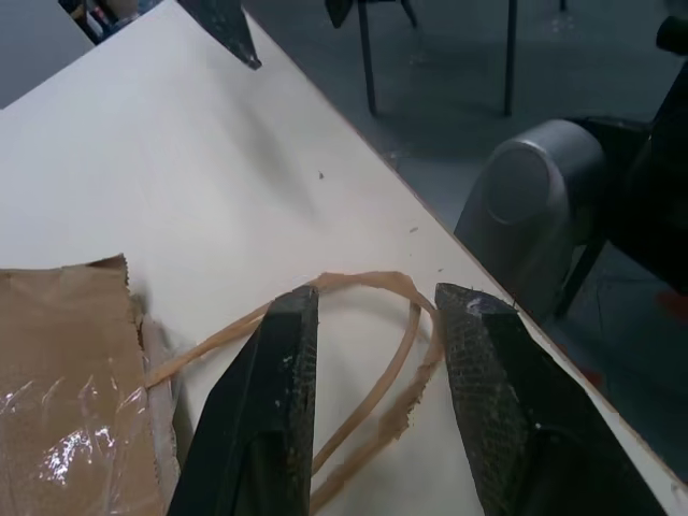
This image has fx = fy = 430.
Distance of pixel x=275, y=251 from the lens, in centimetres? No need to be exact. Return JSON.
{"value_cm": 19}
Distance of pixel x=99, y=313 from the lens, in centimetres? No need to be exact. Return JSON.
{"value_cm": 17}
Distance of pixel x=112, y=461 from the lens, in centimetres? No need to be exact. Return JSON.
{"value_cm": 13}
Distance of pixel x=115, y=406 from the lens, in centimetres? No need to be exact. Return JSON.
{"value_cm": 14}
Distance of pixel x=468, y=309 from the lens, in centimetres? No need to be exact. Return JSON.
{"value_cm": 8}
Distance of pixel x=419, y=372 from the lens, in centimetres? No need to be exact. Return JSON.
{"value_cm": 13}
